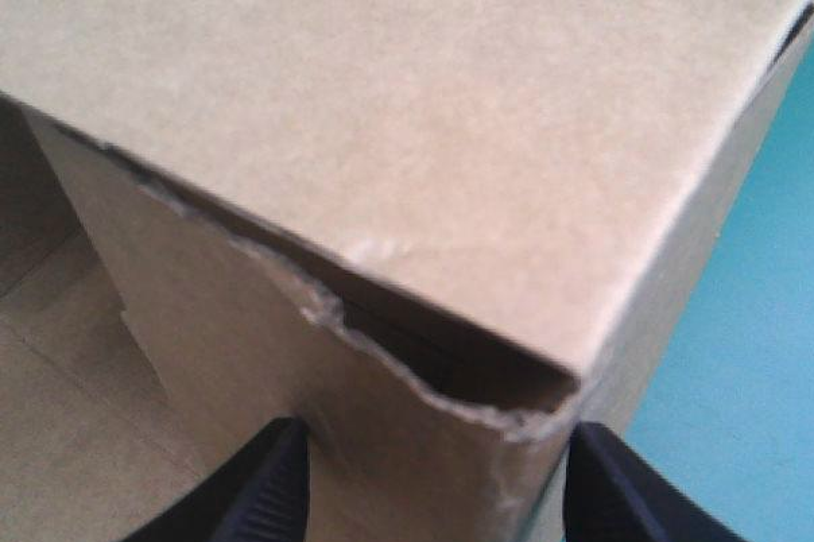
In the gripper's frame of reference, is the box at [418, 228] up or down from the jaws' axis, and how much?
(A) 5.0 centimetres up
(B) 5.0 centimetres down
Answer:
(A) 5.0 centimetres up
Estimate how far the box at [418, 228] sits to the left or right of the gripper tips.
Answer:
0.3 centimetres to the left.
